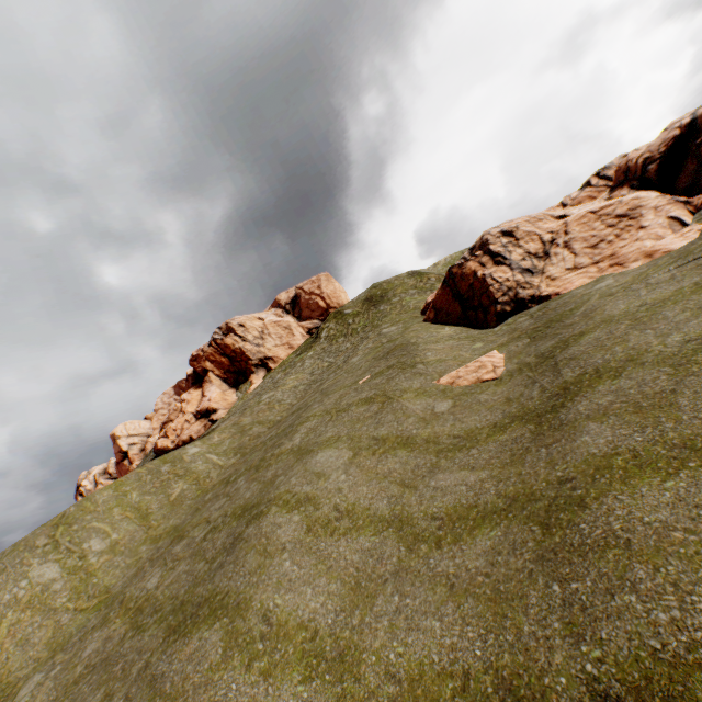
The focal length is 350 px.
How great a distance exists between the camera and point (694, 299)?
9156 millimetres

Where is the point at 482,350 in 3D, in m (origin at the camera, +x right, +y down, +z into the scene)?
(6.31, -0.03, 16.91)

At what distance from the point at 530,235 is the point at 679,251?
1042 centimetres

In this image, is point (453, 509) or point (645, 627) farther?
point (453, 509)

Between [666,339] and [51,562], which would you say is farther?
[51,562]

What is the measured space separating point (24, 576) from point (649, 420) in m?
23.2

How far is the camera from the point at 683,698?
3.36 metres

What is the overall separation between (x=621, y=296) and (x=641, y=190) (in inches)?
486

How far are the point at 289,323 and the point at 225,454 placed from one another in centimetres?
3110

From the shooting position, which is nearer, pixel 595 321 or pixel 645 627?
pixel 645 627

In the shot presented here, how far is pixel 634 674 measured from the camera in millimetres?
3748

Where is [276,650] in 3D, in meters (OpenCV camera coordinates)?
(-1.43, 5.78, 6.76)

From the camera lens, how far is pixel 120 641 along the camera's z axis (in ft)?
34.3

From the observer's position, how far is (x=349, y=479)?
11266 millimetres

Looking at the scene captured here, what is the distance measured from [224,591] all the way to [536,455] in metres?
8.34

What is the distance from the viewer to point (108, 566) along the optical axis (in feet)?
51.9

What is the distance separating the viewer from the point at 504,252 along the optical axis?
2230cm

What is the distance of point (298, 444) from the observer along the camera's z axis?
16.2 meters

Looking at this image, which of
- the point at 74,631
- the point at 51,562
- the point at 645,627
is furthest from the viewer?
the point at 51,562

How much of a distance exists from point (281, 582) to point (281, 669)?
1941 millimetres

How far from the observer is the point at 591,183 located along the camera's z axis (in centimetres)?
3828

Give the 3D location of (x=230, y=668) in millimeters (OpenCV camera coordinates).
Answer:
(-2286, 6043, 6680)

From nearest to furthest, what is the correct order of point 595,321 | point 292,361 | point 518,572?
point 518,572 → point 595,321 → point 292,361
